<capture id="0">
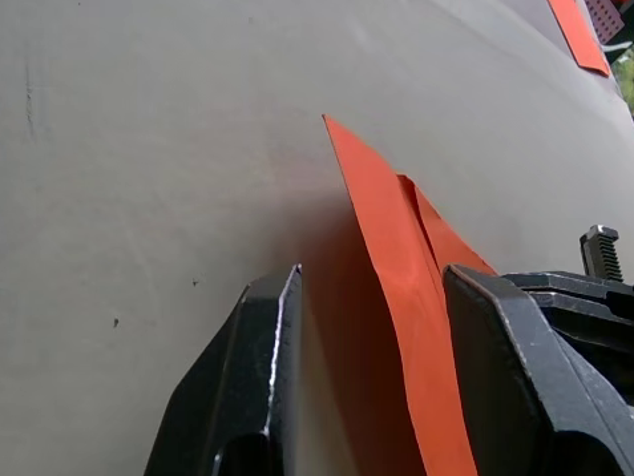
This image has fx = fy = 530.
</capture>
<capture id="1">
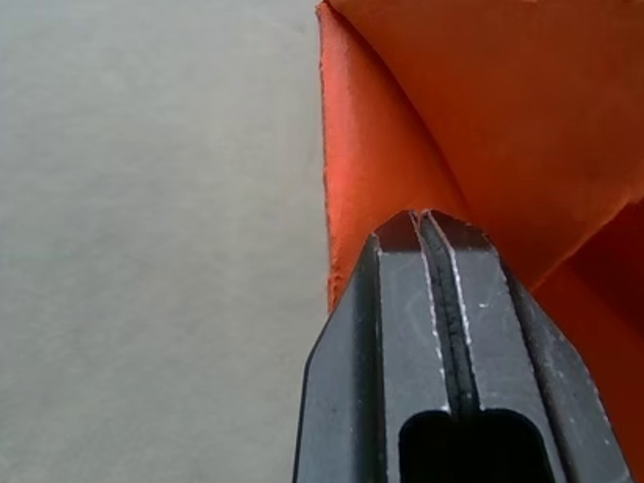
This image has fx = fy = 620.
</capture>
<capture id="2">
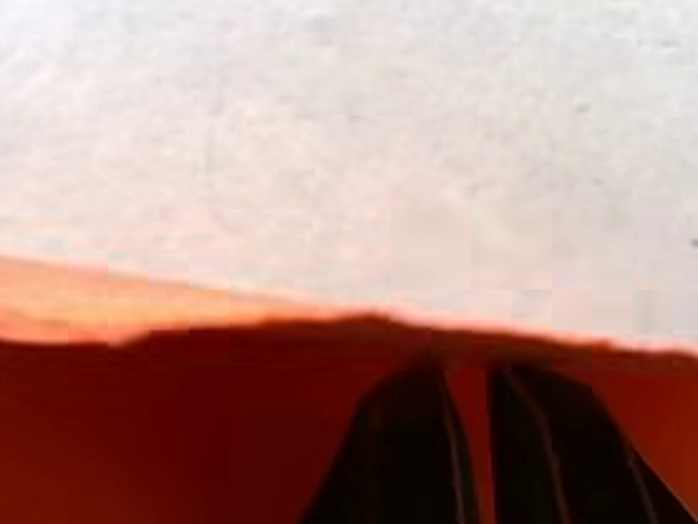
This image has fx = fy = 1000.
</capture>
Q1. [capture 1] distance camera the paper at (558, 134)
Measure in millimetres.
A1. 76mm

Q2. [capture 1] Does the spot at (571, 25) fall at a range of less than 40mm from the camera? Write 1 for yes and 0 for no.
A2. 0

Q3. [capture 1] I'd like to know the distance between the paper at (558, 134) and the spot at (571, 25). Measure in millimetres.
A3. 14mm

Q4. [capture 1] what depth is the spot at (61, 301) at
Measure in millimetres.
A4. 96mm

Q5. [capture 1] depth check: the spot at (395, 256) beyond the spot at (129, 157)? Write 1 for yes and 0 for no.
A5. 0

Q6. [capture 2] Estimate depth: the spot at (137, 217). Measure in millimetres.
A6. 117mm

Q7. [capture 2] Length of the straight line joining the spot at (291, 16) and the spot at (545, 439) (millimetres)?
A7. 87mm

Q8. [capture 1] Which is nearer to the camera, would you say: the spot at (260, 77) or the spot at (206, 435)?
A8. The spot at (206, 435)

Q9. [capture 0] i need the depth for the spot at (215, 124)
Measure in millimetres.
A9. 167mm

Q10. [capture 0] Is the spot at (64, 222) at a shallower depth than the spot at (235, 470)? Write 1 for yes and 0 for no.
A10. 0

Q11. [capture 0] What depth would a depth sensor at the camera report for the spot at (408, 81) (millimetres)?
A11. 269mm

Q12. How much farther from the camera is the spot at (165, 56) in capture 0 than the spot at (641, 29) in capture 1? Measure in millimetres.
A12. 100mm

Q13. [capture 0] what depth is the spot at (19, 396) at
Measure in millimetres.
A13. 101mm

